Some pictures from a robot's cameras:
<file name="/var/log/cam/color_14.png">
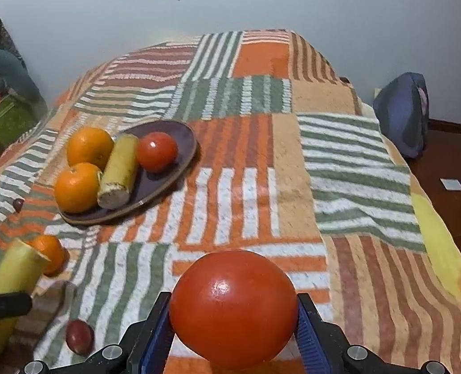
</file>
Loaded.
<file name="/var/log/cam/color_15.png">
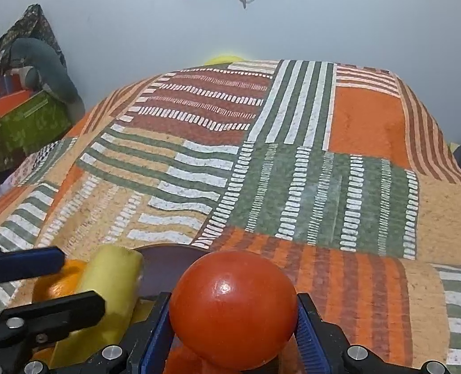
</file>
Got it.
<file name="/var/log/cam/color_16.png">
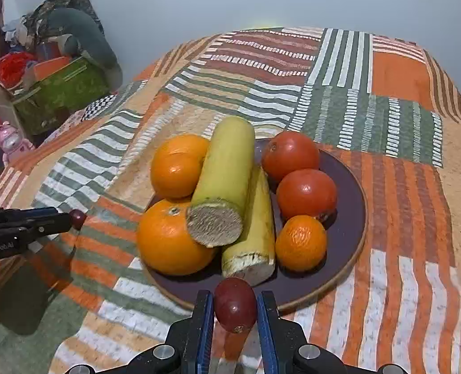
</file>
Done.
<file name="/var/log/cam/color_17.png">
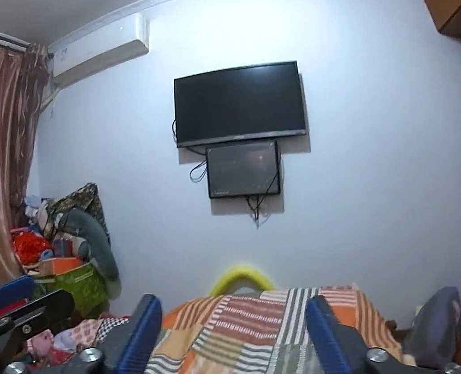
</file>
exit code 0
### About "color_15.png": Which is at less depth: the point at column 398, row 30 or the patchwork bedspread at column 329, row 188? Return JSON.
{"answer": "patchwork bedspread at column 329, row 188"}

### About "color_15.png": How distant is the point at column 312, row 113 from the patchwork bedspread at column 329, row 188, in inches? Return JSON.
{"answer_in": 5.6}

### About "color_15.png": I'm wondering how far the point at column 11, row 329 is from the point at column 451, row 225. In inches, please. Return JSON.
{"answer_in": 14.9}

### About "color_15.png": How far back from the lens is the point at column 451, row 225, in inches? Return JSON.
{"answer_in": 9.5}

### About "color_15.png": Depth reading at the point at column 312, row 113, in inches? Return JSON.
{"answer_in": 14.8}

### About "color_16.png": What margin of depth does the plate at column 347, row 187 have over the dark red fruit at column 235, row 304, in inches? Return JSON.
{"answer_in": 4.2}

